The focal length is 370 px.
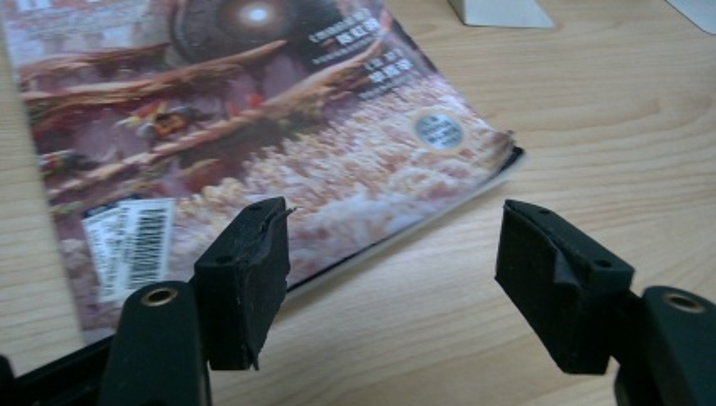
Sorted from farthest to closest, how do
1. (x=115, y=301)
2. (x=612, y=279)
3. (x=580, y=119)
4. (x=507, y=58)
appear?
(x=507, y=58)
(x=580, y=119)
(x=115, y=301)
(x=612, y=279)

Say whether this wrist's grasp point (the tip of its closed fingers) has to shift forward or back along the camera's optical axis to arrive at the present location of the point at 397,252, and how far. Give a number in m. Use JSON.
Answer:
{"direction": "forward", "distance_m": 0.041}

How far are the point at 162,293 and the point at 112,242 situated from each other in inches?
3.32

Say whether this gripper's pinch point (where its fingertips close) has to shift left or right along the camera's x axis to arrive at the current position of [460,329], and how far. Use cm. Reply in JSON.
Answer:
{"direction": "right", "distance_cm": 3.0}

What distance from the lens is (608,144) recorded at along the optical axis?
218mm

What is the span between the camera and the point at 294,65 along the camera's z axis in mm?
197

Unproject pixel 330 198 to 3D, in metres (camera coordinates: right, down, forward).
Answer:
(-0.012, -0.002, 0.153)

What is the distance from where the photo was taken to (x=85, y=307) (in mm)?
121

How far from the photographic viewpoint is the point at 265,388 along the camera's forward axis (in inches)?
4.71

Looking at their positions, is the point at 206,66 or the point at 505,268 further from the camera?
the point at 206,66

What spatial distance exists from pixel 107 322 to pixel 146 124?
3.47 inches

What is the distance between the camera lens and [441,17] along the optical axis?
27.4cm

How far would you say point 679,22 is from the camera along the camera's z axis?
33.8 centimetres

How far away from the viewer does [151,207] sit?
14.2cm

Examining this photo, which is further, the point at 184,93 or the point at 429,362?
the point at 184,93

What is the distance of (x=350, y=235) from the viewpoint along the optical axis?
143mm

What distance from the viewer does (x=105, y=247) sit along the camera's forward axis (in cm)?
13.0

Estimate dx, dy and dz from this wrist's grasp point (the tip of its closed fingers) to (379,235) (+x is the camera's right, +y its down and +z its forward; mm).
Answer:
(-1, 5, 30)

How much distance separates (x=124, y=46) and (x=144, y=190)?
9.7 centimetres

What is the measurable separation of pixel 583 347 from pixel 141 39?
0.23m

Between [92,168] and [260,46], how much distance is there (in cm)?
10.6

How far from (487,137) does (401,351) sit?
0.11 metres

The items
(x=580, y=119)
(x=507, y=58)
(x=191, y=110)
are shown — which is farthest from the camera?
(x=507, y=58)

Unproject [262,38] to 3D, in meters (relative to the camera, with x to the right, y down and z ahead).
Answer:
(-0.054, -0.093, 0.206)

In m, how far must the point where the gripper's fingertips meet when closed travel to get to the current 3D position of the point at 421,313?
0.05

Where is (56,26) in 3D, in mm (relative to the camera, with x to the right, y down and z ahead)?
(-158, -93, 191)

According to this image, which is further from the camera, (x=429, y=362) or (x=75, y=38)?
(x=75, y=38)
